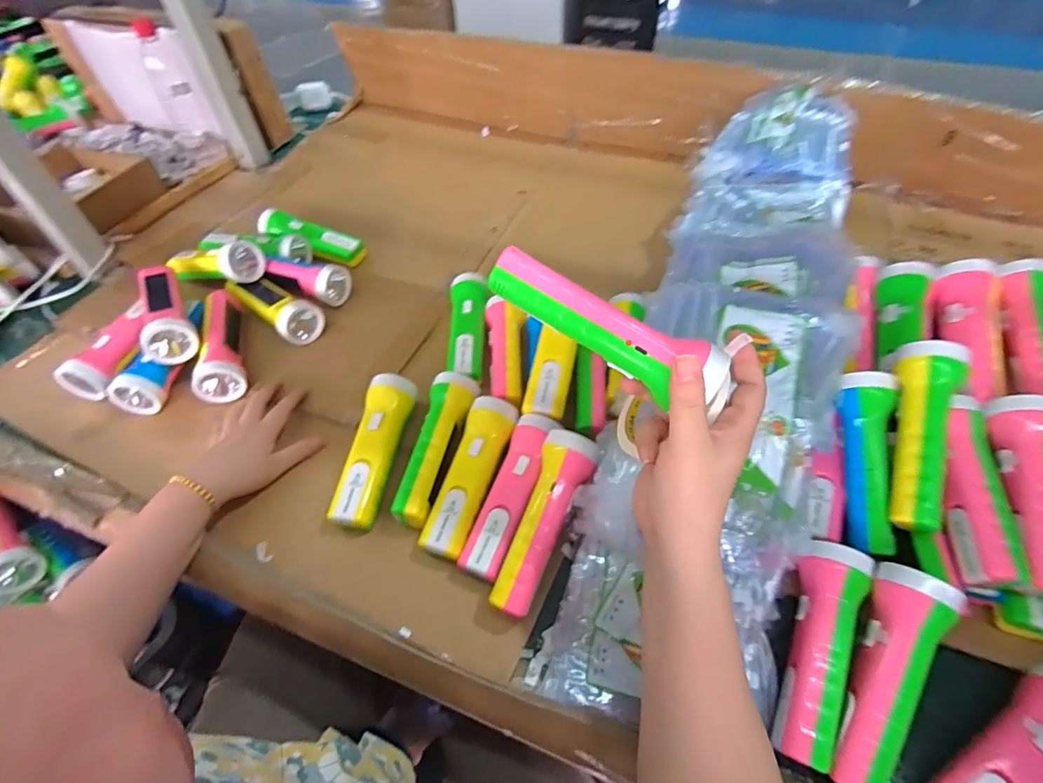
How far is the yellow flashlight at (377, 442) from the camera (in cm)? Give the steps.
Opposite edges: (397, 375), (347, 527)
Real size: about 16.8 cm
Size in the image = sqrt((397 - 347)^2 + (527 - 375)^2) = 160 px
Focal length: about 500 px
Depth = focal length * real size / size in the image = 500 * 16.8 / 160 = 52.5 cm
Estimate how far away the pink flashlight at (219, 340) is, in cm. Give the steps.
Opposite edges: (219, 289), (219, 404)
Real size: about 14.3 cm
Size in the image = 404 - 289 = 115 px
Depth = focal length * real size / size in the image = 500 * 14.3 / 115 = 62.2 cm
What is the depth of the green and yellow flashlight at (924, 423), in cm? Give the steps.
Opposite edges: (930, 339), (927, 531)
Real size: about 16.8 cm
Size in the image = sqrt((930 - 927)^2 + (531 - 339)^2) = 192 px
Depth = focal length * real size / size in the image = 500 * 16.8 / 192 = 43.8 cm
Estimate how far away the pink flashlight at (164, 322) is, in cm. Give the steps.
Opposite edges: (165, 266), (168, 365)
Real size: about 12.4 cm
Size in the image = sqrt((168 - 165)^2 + (365 - 266)^2) = 99 px
Depth = focal length * real size / size in the image = 500 * 12.4 / 99 = 62.6 cm
